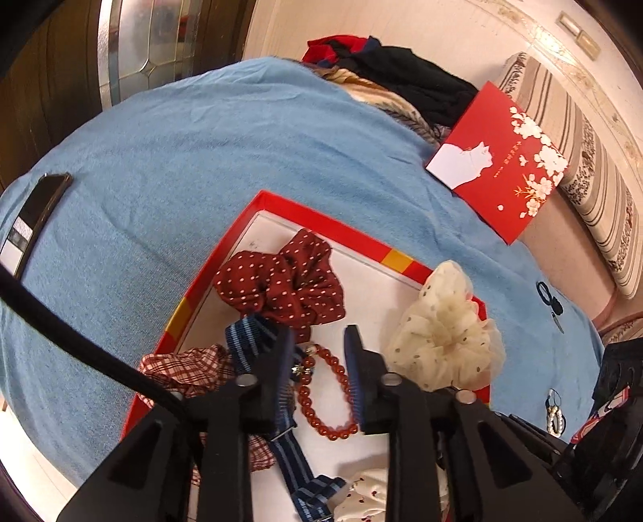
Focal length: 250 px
Q1. Would the cream scrunchie near (x=442, y=333) be more than 90 mm from the camera in this shot?
Options: Yes | No
A1. Yes

Q2. what depth is the dark red dotted scrunchie near (x=285, y=281) at
Options: 74 mm | 149 mm | 37 mm | 18 mm
A2. 149 mm

Q3. Give me the depth of the red card near (x=502, y=161).
Options: 183 mm | 329 mm | 102 mm
A3. 329 mm

Q4. Distance, the red-rimmed tray near (x=324, y=226) to the cream scrunchie near (x=442, y=333)?
Options: 139 mm | 81 mm
A4. 139 mm

Q5. More than 200 mm between the camera and pixel (x=238, y=86)?
Options: No | Yes
A5. Yes

Q6. Compare pixel (x=188, y=133) with pixel (x=382, y=87): which one is closer to the camera?
Options: pixel (x=188, y=133) | pixel (x=382, y=87)
A6. pixel (x=188, y=133)

